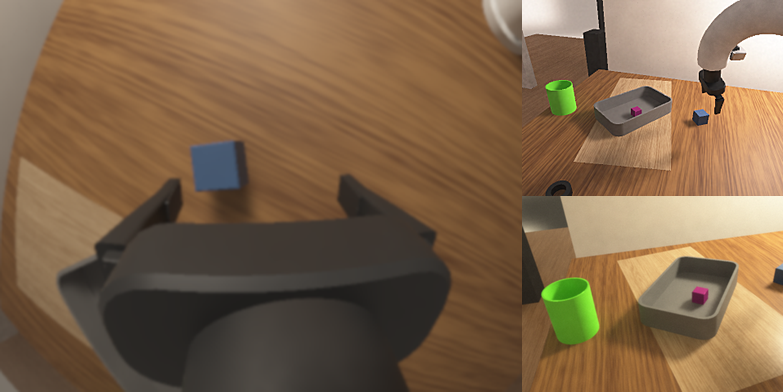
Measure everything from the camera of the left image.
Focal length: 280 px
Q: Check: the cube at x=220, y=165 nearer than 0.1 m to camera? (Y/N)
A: N.
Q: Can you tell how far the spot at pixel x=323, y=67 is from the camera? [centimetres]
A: About 24.6 cm.
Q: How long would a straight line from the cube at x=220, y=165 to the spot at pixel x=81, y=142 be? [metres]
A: About 0.210 m.
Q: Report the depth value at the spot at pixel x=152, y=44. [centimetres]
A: About 27.0 cm.
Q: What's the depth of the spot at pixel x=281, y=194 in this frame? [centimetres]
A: About 27.4 cm.
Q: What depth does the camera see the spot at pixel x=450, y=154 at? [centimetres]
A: About 23.9 cm.
